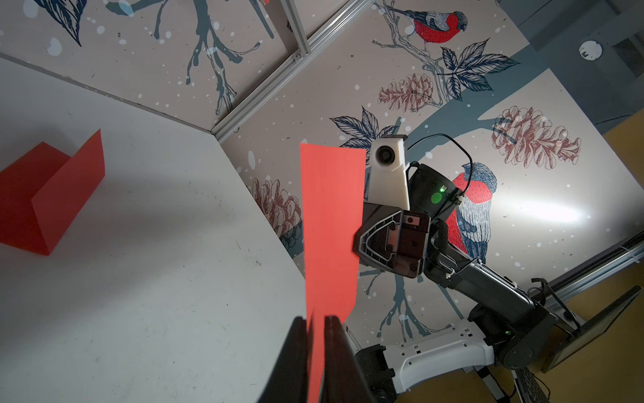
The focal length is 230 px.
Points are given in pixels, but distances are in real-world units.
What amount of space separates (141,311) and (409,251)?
0.33 metres

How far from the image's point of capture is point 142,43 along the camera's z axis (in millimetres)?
478

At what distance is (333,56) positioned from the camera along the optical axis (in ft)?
2.54

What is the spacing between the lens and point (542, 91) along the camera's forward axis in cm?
66.3

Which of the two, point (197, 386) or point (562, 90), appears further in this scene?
point (562, 90)

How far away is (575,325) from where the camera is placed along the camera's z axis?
61.5 centimetres

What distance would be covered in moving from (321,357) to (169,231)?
1.320 feet

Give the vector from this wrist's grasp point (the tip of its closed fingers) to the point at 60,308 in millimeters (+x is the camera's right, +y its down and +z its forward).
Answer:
(-254, 53, 127)

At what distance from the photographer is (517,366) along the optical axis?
0.39 m

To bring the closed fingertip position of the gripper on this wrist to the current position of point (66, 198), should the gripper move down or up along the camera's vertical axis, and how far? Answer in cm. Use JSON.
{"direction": "up", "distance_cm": 4.9}

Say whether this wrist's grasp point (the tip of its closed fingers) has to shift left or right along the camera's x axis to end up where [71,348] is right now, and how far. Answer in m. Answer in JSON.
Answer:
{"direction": "left", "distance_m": 0.233}

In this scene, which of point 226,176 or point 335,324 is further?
point 226,176

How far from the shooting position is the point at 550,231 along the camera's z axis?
67.4 centimetres

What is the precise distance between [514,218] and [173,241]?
902mm

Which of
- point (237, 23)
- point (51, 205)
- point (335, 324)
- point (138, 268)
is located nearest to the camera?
point (335, 324)

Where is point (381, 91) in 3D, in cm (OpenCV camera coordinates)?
(21.0, -32.7, 74.9)

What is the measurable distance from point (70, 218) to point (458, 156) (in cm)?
87.6

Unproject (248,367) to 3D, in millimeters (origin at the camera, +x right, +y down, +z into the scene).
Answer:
(-112, 257, 362)

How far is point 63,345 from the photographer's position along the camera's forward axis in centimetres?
20.9

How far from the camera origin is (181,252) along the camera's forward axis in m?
0.38

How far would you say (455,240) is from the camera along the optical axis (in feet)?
2.38

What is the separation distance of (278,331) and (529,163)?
32.66 inches

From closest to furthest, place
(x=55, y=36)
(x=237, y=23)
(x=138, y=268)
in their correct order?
1. (x=138, y=268)
2. (x=55, y=36)
3. (x=237, y=23)

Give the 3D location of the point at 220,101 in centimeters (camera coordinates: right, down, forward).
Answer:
(-33.7, -30.7, 77.6)

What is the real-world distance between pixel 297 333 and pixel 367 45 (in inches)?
33.98

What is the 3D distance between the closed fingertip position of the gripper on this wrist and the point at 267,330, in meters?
0.41

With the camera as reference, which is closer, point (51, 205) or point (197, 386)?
point (51, 205)
